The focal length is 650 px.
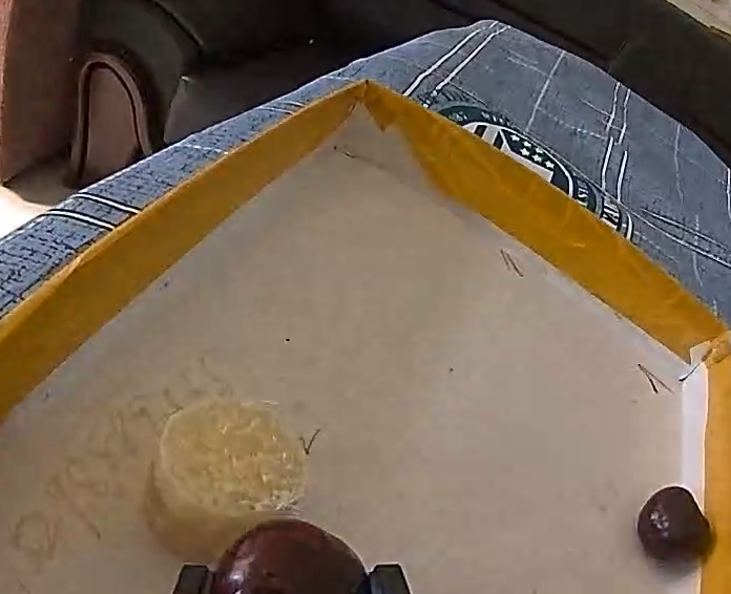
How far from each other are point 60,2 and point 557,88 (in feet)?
3.31

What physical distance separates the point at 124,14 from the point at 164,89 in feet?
0.60

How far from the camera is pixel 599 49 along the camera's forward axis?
1.35m

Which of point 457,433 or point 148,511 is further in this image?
point 457,433

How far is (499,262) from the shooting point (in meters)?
0.31

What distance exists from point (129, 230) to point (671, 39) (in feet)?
4.96

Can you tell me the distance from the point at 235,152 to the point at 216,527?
0.433 feet

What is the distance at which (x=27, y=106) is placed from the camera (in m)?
1.21

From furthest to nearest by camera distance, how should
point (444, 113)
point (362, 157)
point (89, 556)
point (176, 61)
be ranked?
point (176, 61), point (444, 113), point (362, 157), point (89, 556)

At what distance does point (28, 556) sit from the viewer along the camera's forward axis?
0.435ft

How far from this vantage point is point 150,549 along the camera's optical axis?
0.15 metres

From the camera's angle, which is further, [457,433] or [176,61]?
[176,61]

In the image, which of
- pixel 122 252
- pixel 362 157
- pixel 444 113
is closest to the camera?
pixel 122 252

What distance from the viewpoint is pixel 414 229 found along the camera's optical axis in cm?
29.3

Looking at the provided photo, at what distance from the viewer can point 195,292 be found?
0.693 ft

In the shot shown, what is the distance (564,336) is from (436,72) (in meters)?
0.26

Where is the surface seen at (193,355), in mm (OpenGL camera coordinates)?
(-53, -17, -195)

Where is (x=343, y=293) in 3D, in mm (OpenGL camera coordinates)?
(-8, 1, -244)

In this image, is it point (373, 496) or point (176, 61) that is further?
point (176, 61)

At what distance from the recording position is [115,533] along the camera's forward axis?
147 millimetres

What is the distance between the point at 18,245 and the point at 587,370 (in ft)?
0.79

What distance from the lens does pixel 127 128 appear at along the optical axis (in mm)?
1263

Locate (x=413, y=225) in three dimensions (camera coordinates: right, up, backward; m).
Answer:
(0.022, 0.033, -0.295)
